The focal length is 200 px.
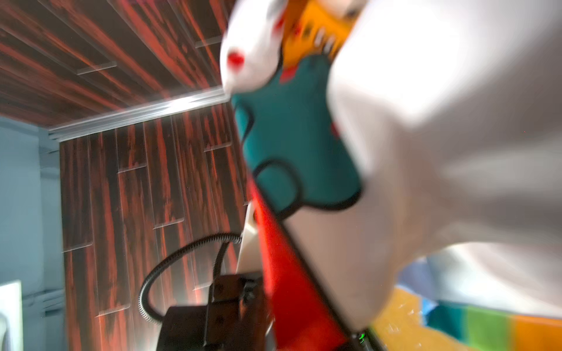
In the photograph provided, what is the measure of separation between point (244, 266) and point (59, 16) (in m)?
0.632

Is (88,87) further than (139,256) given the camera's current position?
No

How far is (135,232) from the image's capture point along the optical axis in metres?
0.726

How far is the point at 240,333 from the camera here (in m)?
0.078

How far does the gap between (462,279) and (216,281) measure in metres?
0.191

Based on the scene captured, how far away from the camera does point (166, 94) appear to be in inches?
29.03

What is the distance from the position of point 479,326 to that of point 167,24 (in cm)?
70.3

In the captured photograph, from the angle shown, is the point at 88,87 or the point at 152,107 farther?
the point at 152,107

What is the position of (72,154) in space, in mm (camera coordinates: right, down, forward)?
(-857, -72, 784)

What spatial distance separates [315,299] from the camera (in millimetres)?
62

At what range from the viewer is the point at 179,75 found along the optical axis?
65.9 centimetres

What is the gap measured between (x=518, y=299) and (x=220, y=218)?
0.737 metres

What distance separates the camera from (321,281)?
62 mm

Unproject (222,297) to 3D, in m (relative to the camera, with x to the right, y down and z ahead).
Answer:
(-0.058, 0.106, 0.178)

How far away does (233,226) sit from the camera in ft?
2.387

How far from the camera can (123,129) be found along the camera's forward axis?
798mm

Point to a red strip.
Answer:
(292, 273)
